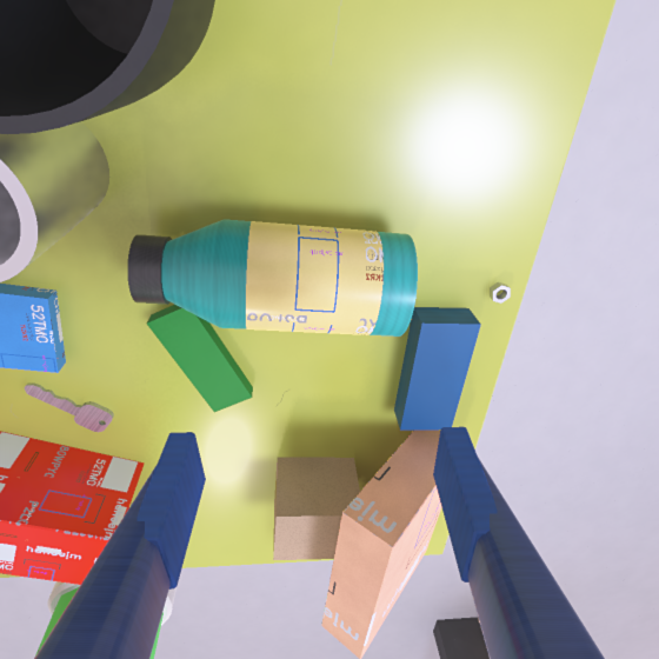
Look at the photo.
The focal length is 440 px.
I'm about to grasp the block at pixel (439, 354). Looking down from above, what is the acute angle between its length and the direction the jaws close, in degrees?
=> 85 degrees
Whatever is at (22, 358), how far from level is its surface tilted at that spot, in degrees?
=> 0 degrees
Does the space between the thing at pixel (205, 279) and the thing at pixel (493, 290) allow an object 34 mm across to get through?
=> yes
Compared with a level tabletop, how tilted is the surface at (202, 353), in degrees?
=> 0 degrees
